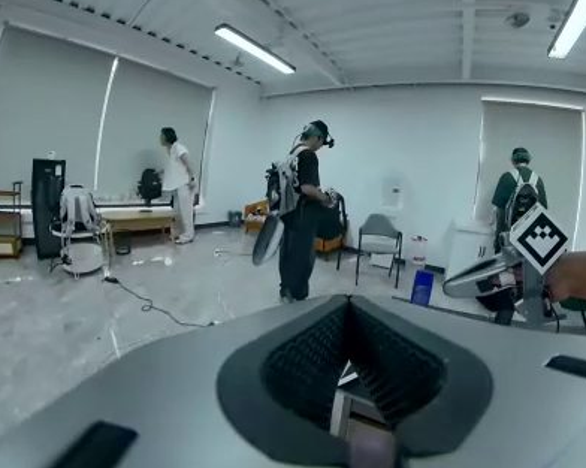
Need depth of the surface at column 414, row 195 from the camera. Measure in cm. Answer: 303.3 cm
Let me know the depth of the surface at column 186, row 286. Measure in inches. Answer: 96.4 in
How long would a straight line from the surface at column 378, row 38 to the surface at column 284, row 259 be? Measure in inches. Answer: 111.6 in
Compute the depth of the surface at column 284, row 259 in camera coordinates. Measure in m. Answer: 2.113 m
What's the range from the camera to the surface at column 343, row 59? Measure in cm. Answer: 271.2 cm
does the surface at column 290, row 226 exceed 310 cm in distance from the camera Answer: No
